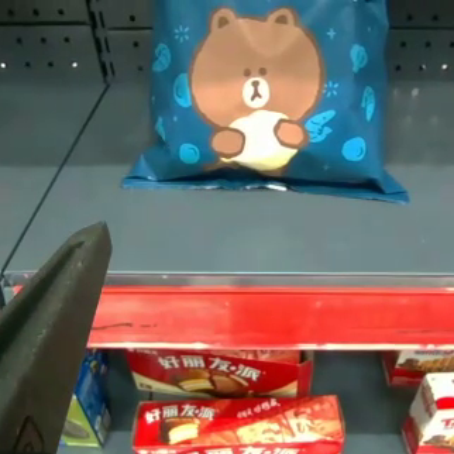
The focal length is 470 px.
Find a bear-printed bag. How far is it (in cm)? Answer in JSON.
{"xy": [270, 76], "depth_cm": 26.6}
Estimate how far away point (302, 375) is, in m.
0.57
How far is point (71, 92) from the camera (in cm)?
44.7
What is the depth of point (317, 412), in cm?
48.8
